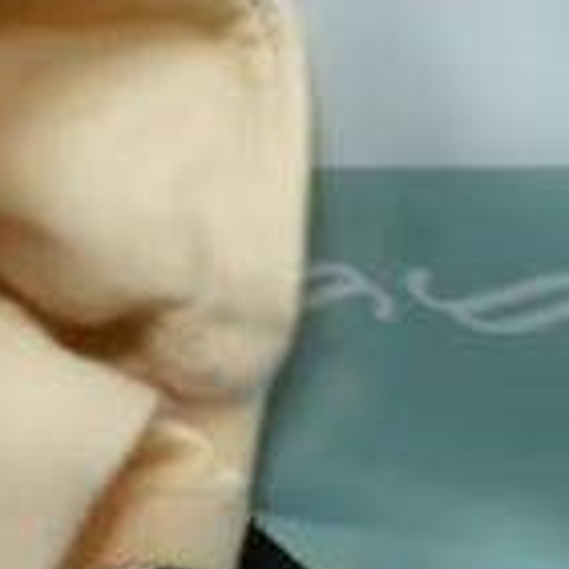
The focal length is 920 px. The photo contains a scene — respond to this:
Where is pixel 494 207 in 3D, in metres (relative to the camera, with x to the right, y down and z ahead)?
(0.029, -0.010, 0.131)

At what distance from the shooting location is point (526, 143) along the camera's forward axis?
125 millimetres

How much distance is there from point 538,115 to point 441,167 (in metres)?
0.015

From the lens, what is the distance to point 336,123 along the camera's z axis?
0.135m

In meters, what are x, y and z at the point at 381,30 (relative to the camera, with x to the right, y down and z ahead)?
(0.013, -0.033, 0.126)

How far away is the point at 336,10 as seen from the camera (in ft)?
0.421

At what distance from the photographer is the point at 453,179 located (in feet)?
0.434

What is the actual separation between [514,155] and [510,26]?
1.6cm

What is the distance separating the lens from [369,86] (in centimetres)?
13.0

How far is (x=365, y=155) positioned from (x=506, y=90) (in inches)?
0.86

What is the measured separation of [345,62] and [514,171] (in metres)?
0.027

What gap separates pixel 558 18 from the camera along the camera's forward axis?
11.7 centimetres

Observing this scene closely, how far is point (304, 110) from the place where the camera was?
0.446 feet

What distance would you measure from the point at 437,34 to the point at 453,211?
0.024 metres

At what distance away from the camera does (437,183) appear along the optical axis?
0.438ft

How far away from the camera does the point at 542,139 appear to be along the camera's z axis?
12.4 cm

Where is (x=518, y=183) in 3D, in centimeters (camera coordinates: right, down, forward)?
(3.1, -1.3, 12.9)

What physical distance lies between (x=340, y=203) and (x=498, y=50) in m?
0.032
